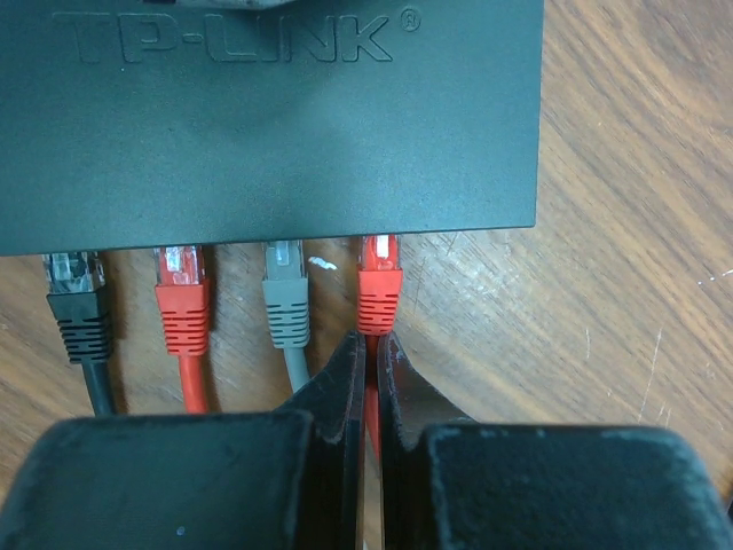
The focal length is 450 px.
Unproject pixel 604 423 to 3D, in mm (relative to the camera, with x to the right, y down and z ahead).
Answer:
(89, 55, 173)

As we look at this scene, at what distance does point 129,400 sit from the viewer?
0.145 meters

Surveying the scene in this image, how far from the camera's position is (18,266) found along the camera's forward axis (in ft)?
0.437

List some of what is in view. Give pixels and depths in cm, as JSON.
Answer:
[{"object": "black TP-LINK switch", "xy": [286, 126], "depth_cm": 11.2}]

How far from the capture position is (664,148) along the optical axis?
0.156 m

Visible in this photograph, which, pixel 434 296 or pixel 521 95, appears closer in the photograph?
pixel 521 95

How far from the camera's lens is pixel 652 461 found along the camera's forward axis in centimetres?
3.2

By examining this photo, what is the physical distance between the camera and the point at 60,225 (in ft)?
0.355

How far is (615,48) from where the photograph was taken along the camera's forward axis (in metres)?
0.147

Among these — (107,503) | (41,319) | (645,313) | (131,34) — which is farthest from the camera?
(645,313)

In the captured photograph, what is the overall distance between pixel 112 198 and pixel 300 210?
1.79 inches

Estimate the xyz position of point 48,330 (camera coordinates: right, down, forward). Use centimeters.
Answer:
(-10.1, 1.5, 13.8)

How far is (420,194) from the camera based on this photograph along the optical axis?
121 mm

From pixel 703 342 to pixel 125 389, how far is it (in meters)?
0.211

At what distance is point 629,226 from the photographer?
0.523 feet

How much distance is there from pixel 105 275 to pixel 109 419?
0.121 meters

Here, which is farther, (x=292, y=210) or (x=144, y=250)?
(x=144, y=250)

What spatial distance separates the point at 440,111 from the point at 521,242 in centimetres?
5.8
